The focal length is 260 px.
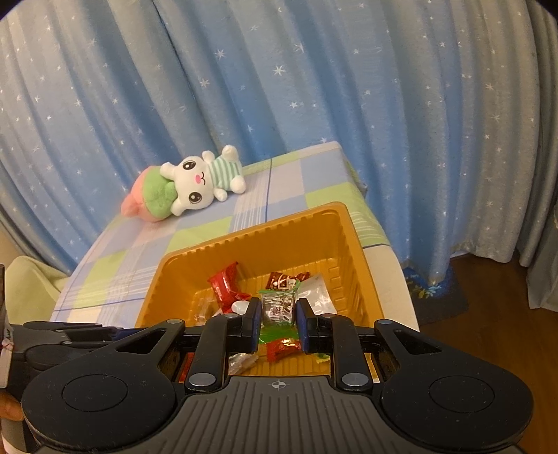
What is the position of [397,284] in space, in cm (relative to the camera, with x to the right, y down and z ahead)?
(13.6, 4.8, 27.5)

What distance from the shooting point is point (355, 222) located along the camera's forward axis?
375 mm

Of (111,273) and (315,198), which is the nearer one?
(315,198)

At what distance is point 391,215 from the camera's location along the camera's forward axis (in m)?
0.911

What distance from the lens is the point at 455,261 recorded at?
1.053m

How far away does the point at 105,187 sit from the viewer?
82.7 cm

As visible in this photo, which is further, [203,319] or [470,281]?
[470,281]

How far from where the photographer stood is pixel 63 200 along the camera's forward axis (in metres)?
0.844

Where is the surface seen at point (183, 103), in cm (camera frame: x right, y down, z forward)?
(-26.0, -37.9, 61.0)

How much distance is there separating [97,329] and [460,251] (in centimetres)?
136.9

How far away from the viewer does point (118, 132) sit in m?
0.692

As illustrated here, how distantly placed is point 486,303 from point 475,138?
688mm

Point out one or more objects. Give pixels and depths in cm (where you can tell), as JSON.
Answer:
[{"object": "clear-wrapped candy", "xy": [278, 309]}, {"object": "wooden floor", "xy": [488, 314], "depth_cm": 80.7}]

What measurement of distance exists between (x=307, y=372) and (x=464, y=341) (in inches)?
36.71

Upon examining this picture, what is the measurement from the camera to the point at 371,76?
599 mm

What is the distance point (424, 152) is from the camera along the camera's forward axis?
678mm

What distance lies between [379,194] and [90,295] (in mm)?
928

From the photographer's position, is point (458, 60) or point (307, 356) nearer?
point (307, 356)
